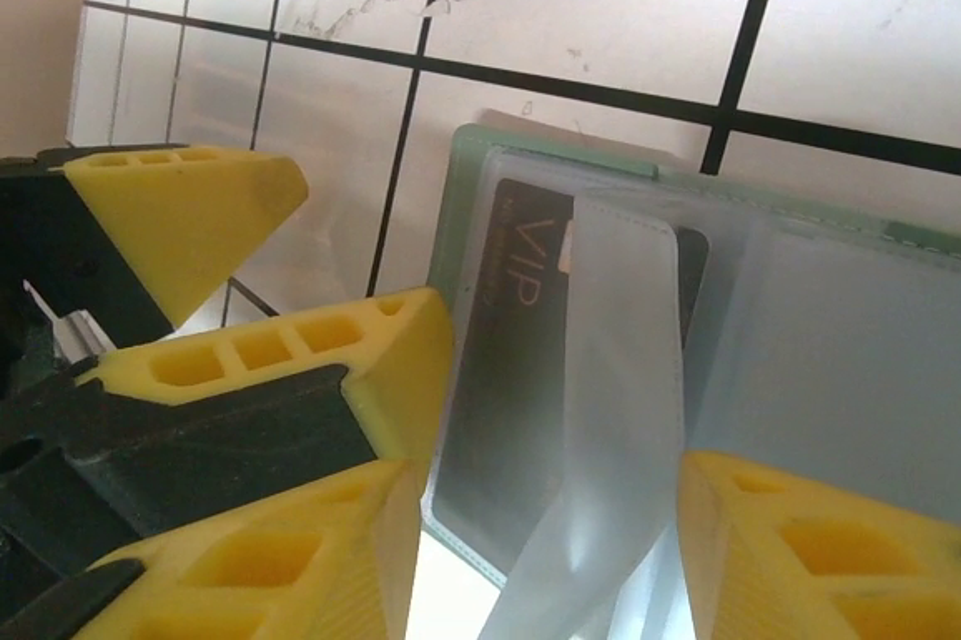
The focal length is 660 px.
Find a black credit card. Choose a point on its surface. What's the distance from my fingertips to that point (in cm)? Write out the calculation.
Where the fingertips would meet: pixel (546, 490), depth ≈ 9.3 cm
Black credit card: pixel (501, 456), depth ≈ 15.0 cm
Ahead = object depth - fingertip depth = 15.0 - 9.3 = 5.7 cm
Right of the fingertips ≈ -0.9 cm
Down from the fingertips ≈ 1.3 cm
Distance = √(ahead² + right² + down²) = √(5.7² + (-0.9)² + 1.3²) = 5.9 cm
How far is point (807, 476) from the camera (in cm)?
10.6
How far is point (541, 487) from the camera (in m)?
0.143
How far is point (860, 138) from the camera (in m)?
0.107
